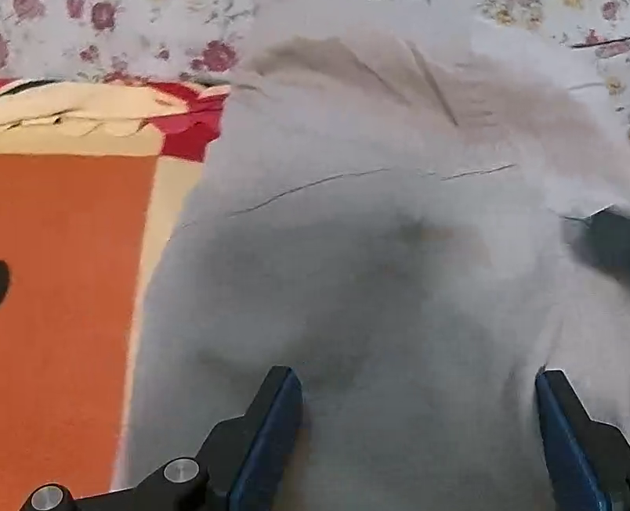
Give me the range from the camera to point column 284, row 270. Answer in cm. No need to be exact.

About 14 centimetres.

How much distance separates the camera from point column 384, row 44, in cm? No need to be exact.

About 16 centimetres.

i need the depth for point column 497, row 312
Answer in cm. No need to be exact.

About 13 centimetres.

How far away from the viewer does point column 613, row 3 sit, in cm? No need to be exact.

About 33 centimetres.

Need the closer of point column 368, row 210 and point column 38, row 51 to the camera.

Point column 368, row 210.

